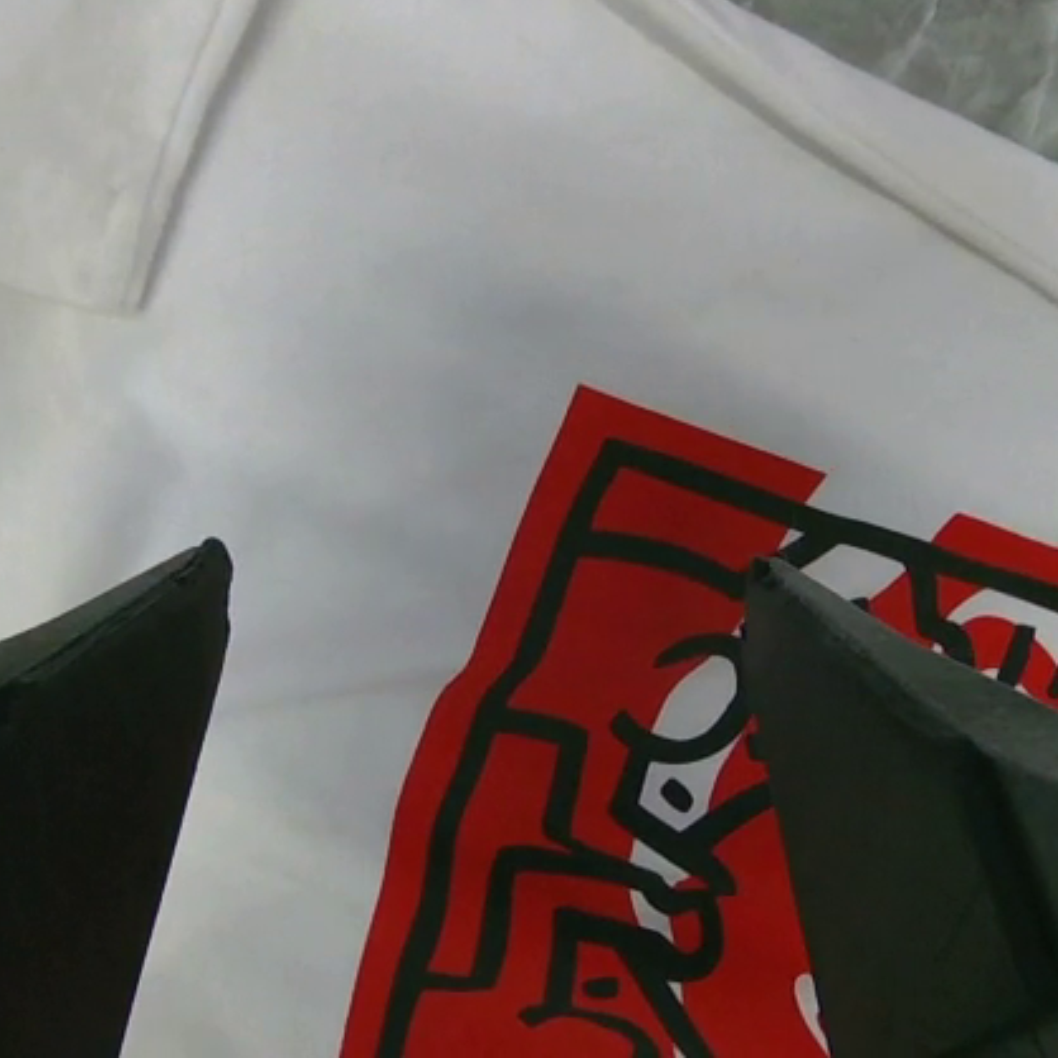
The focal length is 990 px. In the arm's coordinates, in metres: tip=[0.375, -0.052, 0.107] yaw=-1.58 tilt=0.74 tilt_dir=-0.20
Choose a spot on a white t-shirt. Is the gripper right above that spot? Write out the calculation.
White t-shirt: at (310, 198)
Spot straight below the gripper: (436, 471)
Offset right in the image ≈ -0.028 m
Offset up in the image ≈ 0.063 m
Image right, in the arm's axes = (cos(yaw), sin(yaw)) = (cos(-1.58), sin(-1.58)) = (-0.009, -1.000)
Image up, in the arm's axes = (-sin(yaw), cos(yaw)) = (1.000, -0.009)
Move = offset right × image right + offset up × image up = -0.028 × (-0.009, -1.000) + 0.063 × (1.000, -0.009) = (0.063, 0.027) m
Goal = tip + move = (0.375, -0.052) + (0.063, 0.027) = (0.438, -0.025) m
Length of the move = √(0.063² + 0.027²) = 0.069 m
Lined up (within 0.02 m)? 0.069 ≥ 0.02, so no
